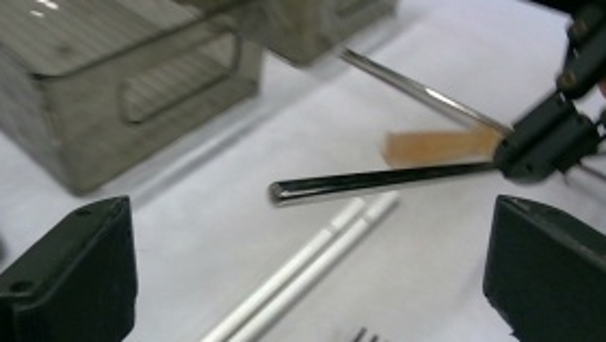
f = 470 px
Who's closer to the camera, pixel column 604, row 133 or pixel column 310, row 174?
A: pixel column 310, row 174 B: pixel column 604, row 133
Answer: B
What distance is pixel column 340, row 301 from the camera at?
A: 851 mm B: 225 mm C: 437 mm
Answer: B
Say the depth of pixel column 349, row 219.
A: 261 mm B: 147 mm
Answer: A
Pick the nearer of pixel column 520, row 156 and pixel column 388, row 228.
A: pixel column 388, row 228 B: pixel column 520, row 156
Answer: B
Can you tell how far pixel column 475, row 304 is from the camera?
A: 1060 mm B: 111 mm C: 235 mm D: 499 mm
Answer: C
